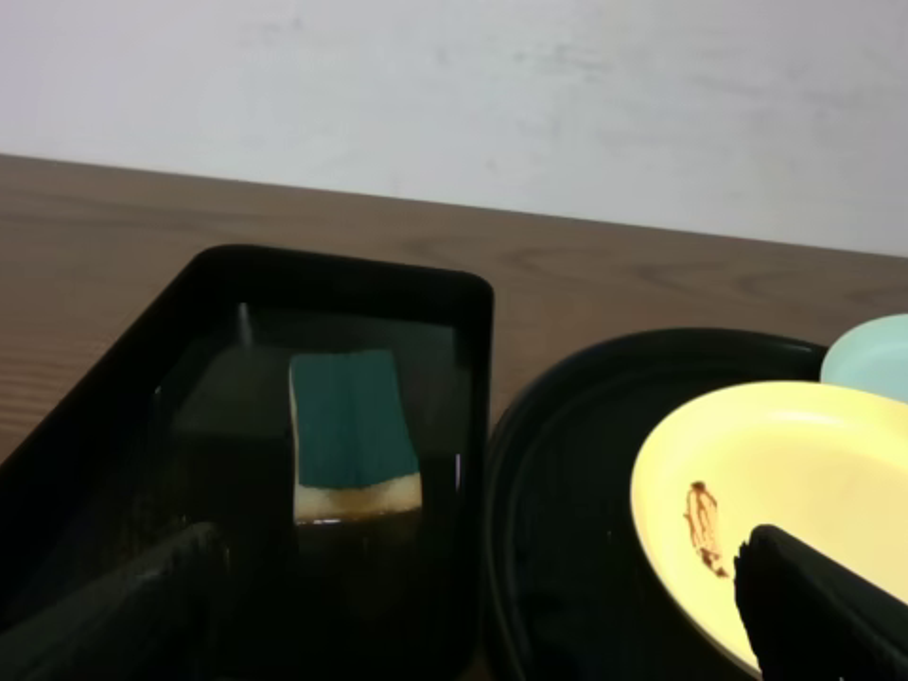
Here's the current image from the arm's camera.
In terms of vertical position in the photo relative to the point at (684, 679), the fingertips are further up.
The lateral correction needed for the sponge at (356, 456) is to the left.
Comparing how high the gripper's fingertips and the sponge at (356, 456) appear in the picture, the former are lower.
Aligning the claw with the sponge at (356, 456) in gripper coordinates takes 5.7 cm left and 9.5 cm down.
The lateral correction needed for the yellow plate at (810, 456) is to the right.
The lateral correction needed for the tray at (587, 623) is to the right.
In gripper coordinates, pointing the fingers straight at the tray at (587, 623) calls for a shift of 4.2 cm right and 14.2 cm down.
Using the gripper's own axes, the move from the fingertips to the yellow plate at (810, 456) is 17.2 cm right, 12.5 cm down and 19.3 cm forward.
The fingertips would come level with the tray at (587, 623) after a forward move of 10.4 cm.
